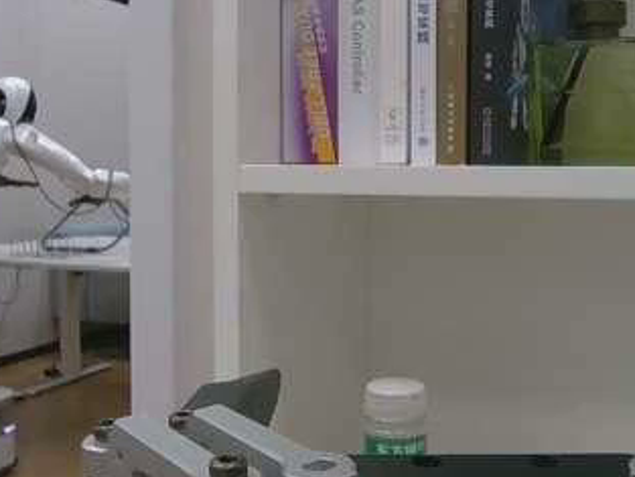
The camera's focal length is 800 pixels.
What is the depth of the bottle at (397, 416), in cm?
51.1
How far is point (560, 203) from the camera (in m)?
0.681
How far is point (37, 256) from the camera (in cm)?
330.0
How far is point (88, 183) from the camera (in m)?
2.896
